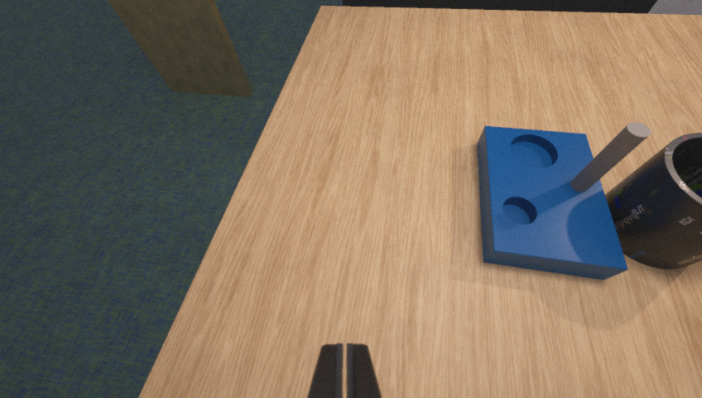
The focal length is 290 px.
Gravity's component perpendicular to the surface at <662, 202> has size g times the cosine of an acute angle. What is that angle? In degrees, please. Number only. 90
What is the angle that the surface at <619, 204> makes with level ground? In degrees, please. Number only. 90
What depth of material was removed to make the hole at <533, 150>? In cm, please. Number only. 1.0
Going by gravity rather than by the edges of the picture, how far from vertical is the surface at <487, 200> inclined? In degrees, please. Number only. 2
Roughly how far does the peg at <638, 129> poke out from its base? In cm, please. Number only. 6.1
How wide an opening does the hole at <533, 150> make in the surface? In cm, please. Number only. 3.8
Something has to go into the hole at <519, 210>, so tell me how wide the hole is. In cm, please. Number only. 2.5
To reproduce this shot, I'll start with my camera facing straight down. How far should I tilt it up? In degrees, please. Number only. 32
